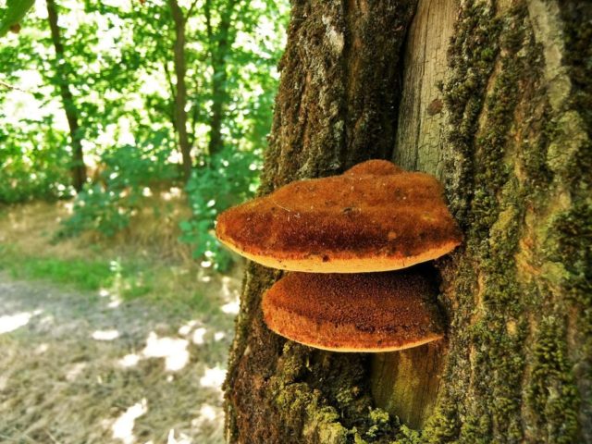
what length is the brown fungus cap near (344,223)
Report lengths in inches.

About 8 in, I think.

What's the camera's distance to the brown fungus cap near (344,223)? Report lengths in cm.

50 cm, roughly.

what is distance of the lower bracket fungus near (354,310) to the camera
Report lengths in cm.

The camera is 53 cm from the lower bracket fungus near (354,310).

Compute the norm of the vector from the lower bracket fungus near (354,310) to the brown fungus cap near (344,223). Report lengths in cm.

Around 9 cm.

